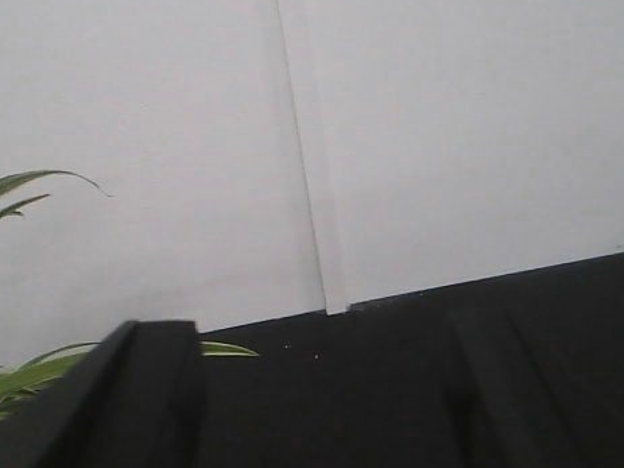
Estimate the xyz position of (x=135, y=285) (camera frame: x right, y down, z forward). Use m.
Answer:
(-0.201, 0.058, 0.767)

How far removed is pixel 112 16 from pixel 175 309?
33.9 cm

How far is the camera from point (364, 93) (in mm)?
700

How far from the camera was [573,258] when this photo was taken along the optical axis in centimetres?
83.0

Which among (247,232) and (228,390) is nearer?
(228,390)

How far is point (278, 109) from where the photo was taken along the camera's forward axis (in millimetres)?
694

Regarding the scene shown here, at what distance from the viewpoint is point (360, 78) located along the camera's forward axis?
0.692m

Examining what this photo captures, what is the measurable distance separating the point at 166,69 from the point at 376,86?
21.9 cm

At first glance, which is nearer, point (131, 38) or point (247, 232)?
point (131, 38)

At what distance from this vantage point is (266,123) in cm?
69.9

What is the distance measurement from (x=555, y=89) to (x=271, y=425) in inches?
18.41

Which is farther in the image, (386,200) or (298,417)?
(386,200)

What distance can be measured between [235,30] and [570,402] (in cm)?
61.3

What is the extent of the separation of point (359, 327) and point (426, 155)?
0.694 ft

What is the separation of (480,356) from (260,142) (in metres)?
0.622

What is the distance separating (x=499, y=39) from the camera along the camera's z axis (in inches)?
27.24

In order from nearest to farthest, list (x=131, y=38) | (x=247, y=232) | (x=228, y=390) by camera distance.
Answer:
(x=131, y=38) < (x=228, y=390) < (x=247, y=232)

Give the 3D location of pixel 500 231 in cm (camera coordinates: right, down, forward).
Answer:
(22.8, -0.3, 79.9)

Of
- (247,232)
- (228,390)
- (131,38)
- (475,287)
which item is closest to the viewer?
(131,38)

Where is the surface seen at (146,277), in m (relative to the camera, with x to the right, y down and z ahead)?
(-0.188, 0.049, 0.763)

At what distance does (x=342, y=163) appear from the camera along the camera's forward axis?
0.733 m

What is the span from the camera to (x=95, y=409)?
0.094 m

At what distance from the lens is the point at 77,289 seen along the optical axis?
75.9 cm
